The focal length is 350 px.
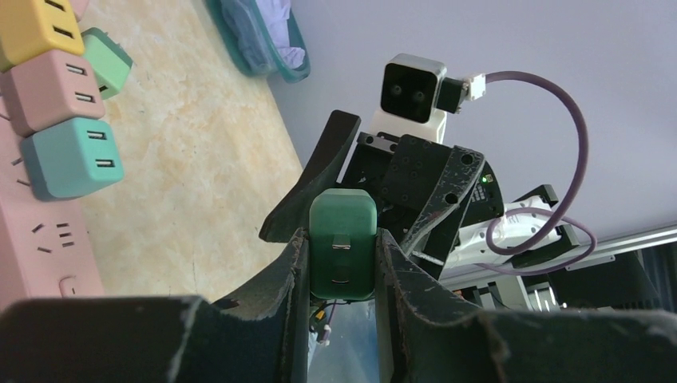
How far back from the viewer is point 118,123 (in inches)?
12.63

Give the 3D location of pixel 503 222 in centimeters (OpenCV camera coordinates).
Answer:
(19.4, 3.8, 41.9)

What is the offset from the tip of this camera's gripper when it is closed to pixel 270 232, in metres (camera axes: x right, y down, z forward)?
(-0.039, 0.002, 0.032)

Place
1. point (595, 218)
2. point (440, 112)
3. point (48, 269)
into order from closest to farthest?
point (48, 269) → point (440, 112) → point (595, 218)

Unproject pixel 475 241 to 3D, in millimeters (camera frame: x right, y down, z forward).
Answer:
(153, 58, 402)

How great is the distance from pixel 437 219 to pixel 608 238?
806 millimetres

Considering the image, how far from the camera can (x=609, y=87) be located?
68.9cm

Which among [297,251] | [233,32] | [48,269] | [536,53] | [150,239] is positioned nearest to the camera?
[297,251]

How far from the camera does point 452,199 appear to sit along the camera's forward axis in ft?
0.700

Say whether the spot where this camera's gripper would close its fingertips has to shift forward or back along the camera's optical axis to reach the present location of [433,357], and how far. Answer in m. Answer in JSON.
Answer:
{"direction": "back", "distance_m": 0.096}

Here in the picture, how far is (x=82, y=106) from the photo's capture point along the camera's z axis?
205mm

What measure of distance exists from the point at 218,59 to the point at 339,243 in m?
0.509

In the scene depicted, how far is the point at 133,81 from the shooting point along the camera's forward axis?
0.354 m

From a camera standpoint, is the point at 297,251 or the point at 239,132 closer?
the point at 297,251

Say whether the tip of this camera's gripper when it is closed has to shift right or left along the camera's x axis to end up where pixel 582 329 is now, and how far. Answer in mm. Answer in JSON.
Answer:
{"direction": "right", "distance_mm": 22}

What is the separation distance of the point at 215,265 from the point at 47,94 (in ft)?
0.787

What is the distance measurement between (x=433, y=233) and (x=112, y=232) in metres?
0.257

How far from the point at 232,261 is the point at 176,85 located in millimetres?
227

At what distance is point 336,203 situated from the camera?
134 millimetres

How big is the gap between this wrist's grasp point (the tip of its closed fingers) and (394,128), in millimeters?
147

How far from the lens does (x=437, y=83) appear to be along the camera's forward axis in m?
0.244

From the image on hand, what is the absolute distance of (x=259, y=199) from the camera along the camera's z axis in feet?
1.758

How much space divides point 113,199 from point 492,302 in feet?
3.277

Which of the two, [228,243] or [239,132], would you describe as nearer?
[228,243]

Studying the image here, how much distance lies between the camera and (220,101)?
20.19 inches

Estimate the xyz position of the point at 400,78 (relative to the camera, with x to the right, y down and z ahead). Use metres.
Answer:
(0.041, -0.083, 0.254)
